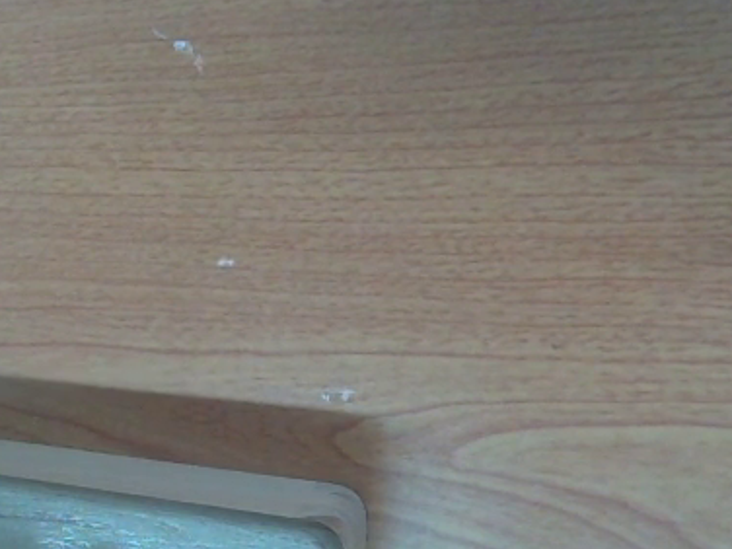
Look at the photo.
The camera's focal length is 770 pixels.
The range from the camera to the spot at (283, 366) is 6.6 inches.
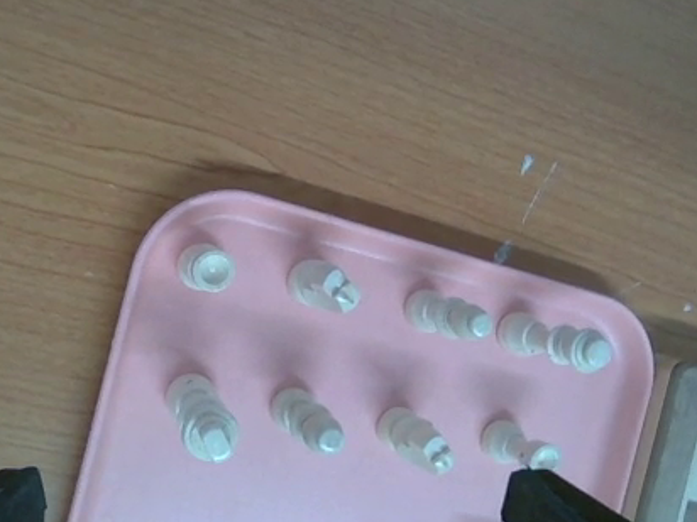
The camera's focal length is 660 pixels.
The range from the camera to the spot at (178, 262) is 8.8 inches.
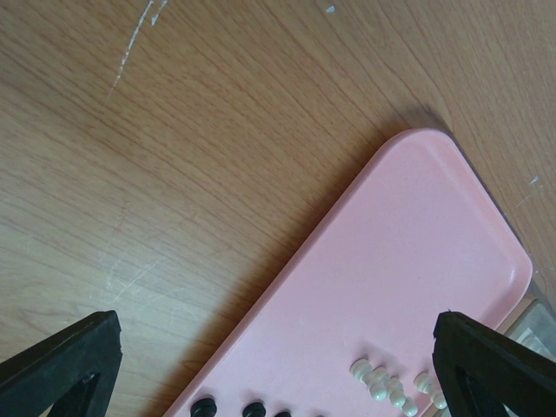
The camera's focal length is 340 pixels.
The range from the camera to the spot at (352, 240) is 7.9 inches.
